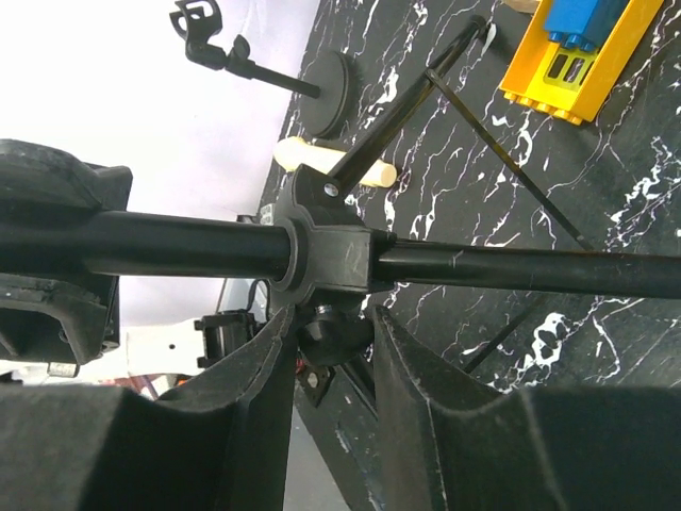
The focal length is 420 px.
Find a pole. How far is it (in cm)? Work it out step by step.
Location: (412, 261)
Opposite edges: (527, 290), (529, 250)
Size in the image = √((529 - 527)² + (290 - 250)²) = 40 px
Physical size ≈ 1.2 cm
Distance = focal length · physical size / size in the image = 420 · 1.2 / 40 = 12.6 cm
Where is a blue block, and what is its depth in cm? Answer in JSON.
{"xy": [578, 23], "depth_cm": 27.1}
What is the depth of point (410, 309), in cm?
43.3
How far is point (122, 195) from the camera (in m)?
0.136
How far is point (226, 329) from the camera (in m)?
0.527
